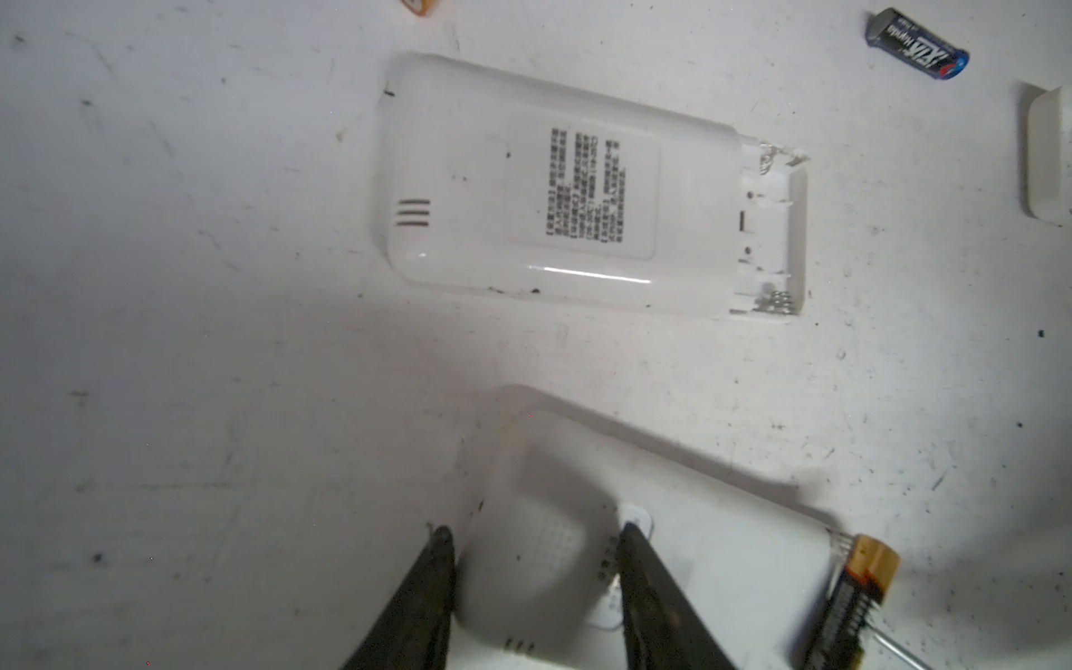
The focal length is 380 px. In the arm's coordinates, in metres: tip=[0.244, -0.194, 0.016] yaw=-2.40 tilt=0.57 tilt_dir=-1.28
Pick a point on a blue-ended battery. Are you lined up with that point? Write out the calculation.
Blue-ended battery: at (899, 36)
Going straight down, the gripper lands at: (530, 544)
Gap right in the image ≈ 0.144 m
Gap up in the image ≈ 0.153 m
Image right, in the arm's axes = (cos(yaw), sin(yaw)) = (cos(-2.40), sin(-2.40)) = (-0.737, -0.675)
Image up, in the arm's axes = (-sin(yaw), cos(yaw)) = (0.675, -0.737)
Move = gap right × image right + gap up × image up = 0.144 × (-0.737, -0.675) + 0.153 × (0.675, -0.737) = (-0.003, -0.210) m
Target = tip + move = (0.244, -0.194) + (-0.003, -0.210) = (0.241, -0.404) m
Length of the move = √((-0.003)² + (-0.210)²) = 0.210 m
Lined up (within 0.02 m)? 0.210 ≥ 0.02, so no
